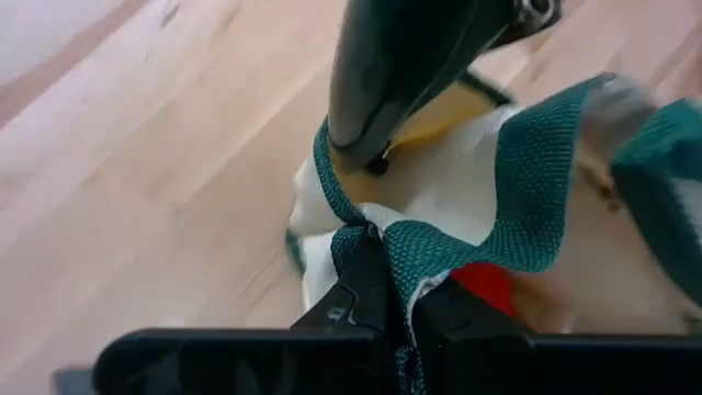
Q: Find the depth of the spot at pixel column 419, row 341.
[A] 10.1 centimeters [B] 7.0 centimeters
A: [B]
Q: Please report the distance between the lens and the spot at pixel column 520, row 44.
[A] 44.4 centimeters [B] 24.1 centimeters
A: [B]
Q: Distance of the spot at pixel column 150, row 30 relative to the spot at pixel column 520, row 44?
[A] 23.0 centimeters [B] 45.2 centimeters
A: [A]
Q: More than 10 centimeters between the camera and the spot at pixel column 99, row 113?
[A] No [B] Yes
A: [B]
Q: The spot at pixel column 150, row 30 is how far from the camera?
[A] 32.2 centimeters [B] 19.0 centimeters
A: [B]
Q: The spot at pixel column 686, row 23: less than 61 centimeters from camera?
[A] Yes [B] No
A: [A]
